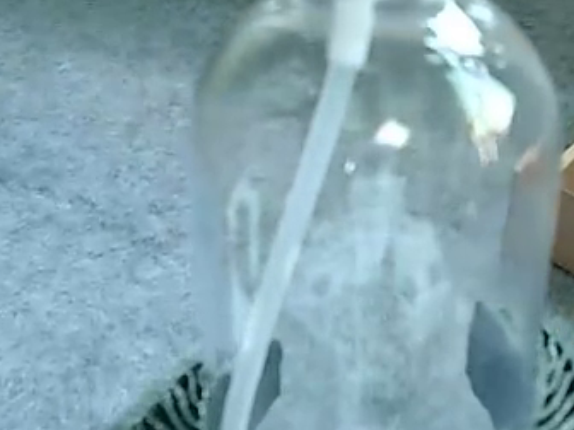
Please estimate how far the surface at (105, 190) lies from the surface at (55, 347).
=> About 3.5 inches apart.
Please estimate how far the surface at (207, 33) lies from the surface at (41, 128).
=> About 4.5 inches apart.
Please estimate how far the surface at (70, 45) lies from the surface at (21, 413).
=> About 10.2 inches apart.
